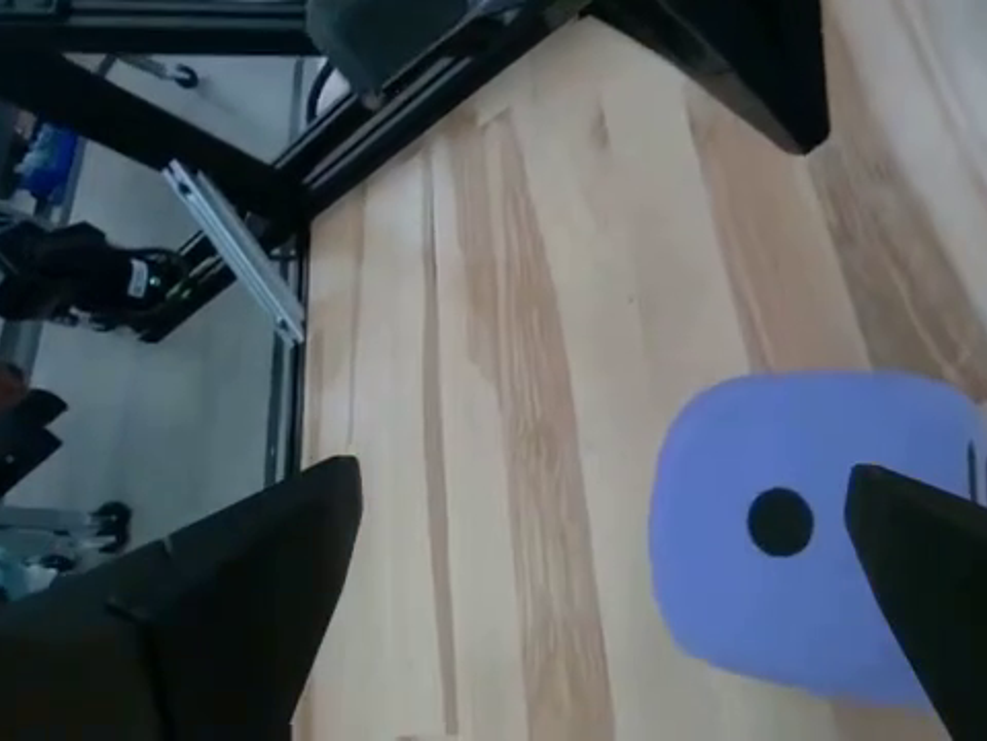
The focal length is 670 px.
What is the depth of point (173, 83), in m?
3.60
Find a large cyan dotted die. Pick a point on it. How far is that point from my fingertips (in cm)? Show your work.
Where the fingertips would meet: pixel (607, 487), depth ≈ 10.9 cm
Large cyan dotted die: pixel (759, 585), depth ≈ 16.4 cm
Ahead = object depth − fingertip depth = 16.4 − 10.9 = 5.5 cm
Right of the fingertips ≈ 4.3 cm
Down from the fingertips ≈ 3.4 cm
Straight-line distance = √(ahead² + right² + down²) = √(5.5² + 4.3² + 3.4²) = 7.8 cm
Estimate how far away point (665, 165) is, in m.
0.32
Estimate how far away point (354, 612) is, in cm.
38.5
